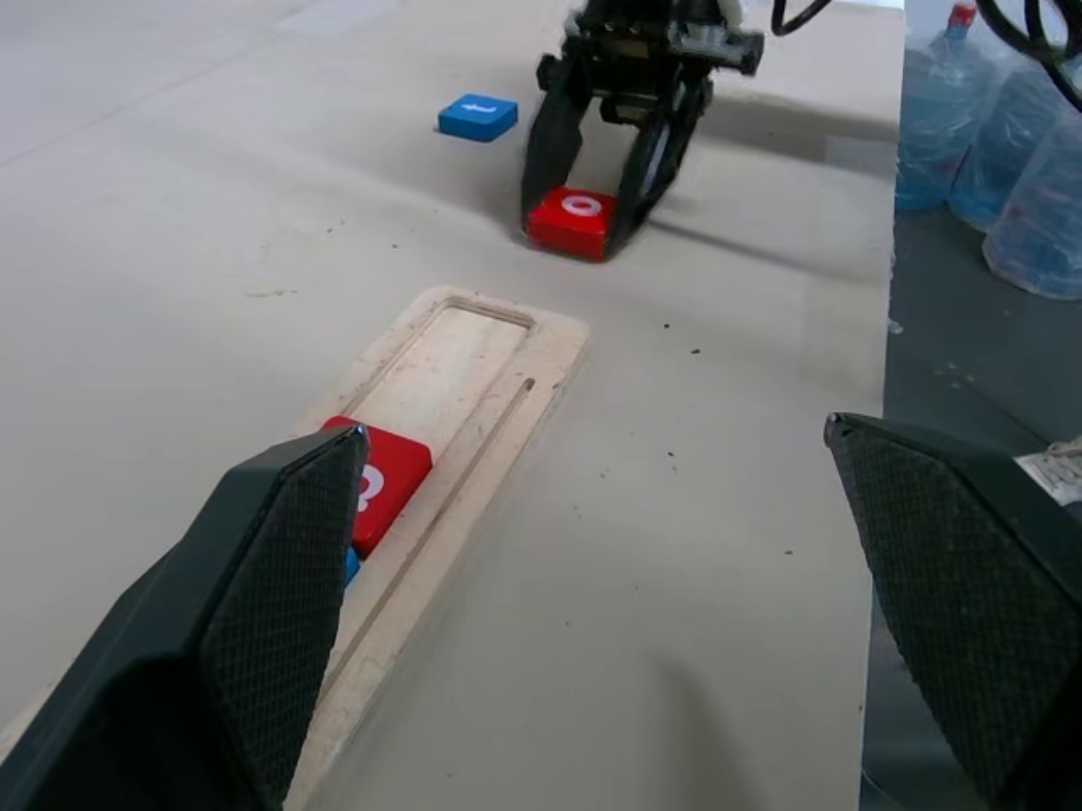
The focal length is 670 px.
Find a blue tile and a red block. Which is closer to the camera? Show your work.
Blue tile: at (475, 117), depth: about 31.5 cm
Red block: at (568, 223), depth: about 24.4 cm
Compare the depths: 24.4 < 31.5
Closer to the camera: red block
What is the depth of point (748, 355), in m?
0.213
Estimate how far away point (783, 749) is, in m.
0.131
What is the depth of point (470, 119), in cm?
31.4
